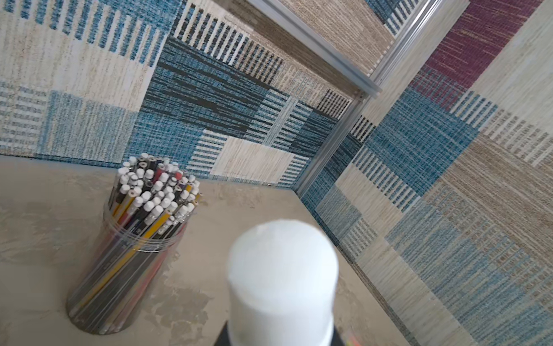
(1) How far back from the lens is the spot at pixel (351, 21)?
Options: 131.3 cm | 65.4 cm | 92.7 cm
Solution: 65.4 cm
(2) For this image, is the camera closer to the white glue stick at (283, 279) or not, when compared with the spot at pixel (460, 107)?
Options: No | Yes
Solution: Yes
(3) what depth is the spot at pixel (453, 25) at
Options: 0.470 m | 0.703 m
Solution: 0.703 m
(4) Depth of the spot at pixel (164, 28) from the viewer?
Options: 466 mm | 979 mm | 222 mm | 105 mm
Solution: 466 mm
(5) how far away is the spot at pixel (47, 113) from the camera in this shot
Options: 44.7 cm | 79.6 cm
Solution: 44.7 cm
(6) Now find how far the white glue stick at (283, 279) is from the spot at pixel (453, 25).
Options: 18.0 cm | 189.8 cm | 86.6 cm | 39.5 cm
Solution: 86.6 cm
